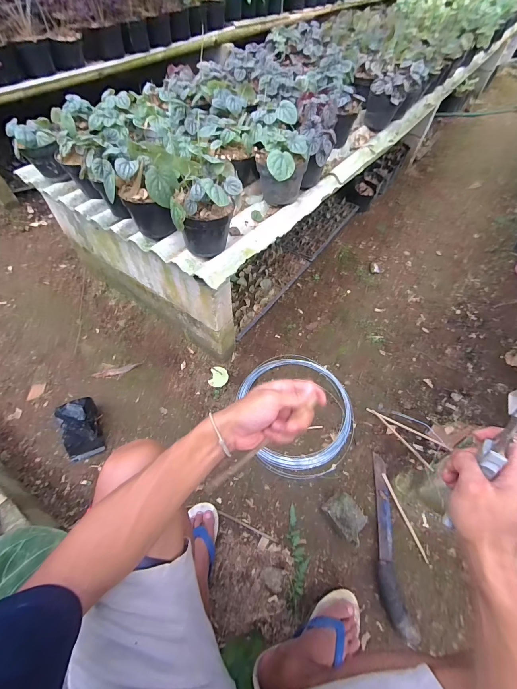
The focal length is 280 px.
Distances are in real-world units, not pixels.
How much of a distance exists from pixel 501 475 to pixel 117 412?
93.0cm

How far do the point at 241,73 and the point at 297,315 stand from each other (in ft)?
2.831

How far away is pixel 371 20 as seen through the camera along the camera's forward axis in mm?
1475

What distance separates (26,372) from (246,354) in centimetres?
74.9

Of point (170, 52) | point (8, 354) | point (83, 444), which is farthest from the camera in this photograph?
point (170, 52)

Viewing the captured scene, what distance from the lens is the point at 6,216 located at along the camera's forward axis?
1.435 m

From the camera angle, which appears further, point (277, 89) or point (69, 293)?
point (69, 293)

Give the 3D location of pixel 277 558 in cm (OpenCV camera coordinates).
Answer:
(4.7, 52.7, 69.8)

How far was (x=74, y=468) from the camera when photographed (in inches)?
31.48

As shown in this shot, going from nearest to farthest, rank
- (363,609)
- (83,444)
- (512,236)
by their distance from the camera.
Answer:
(363,609), (83,444), (512,236)

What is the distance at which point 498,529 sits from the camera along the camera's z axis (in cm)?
27.1

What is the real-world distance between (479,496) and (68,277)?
1462 mm

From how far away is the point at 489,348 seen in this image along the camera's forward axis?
3.473ft

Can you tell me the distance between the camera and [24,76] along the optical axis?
1346 mm

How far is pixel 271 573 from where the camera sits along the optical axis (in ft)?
2.209

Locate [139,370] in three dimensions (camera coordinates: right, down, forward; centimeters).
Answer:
(-41.2, 8.9, 98.3)

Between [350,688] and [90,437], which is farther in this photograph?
[90,437]

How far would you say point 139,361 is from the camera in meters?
1.002

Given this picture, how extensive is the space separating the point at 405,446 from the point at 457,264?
0.979m

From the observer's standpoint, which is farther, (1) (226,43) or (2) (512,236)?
(1) (226,43)

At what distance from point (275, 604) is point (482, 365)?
0.993 meters

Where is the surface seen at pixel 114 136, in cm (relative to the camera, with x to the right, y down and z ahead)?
(-32.6, -47.0, 64.2)

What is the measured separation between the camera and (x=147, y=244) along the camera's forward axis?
694 mm
